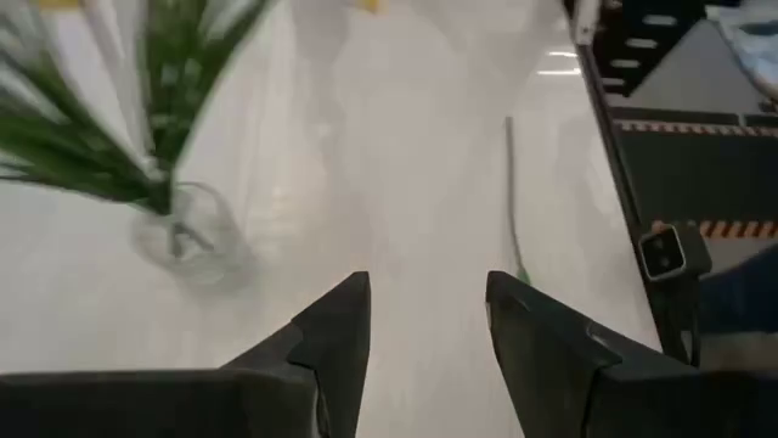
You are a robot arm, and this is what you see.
What forward advance puts the fingertips level with the vase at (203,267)? In inches, please. No need to be exact.
9 in
Is the vase positioned to the left or right of the gripper in this frame?
left
